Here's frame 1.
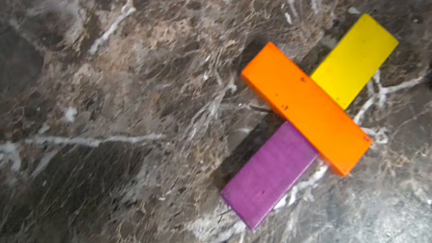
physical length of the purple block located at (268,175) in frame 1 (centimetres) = 5.9
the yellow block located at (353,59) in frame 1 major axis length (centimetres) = 5.9
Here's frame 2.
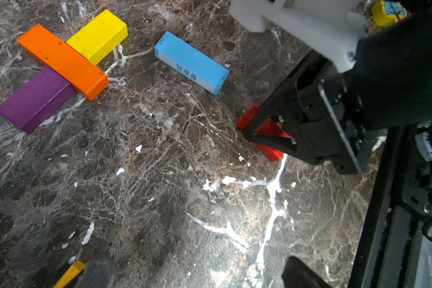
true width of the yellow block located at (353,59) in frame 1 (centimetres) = 3.0
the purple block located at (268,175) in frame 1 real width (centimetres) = 2.9
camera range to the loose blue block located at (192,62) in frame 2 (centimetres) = 21.2
